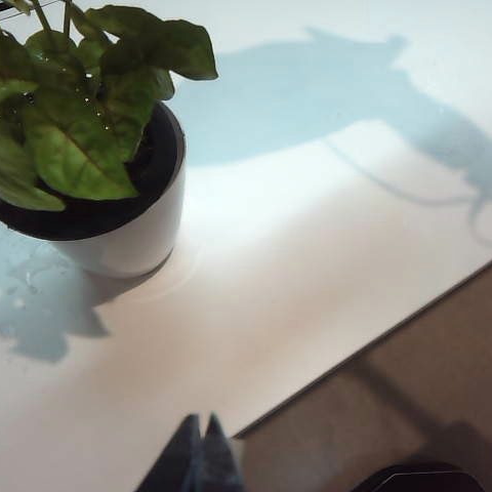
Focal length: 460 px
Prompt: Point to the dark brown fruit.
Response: This photo doesn't show any dark brown fruit.

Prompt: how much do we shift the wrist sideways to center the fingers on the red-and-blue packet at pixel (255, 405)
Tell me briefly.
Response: I can't answer that: there isn't a red-and-blue packet in the photo.

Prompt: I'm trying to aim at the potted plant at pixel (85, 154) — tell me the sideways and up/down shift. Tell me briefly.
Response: Slide 75 mm left and 5 mm up.

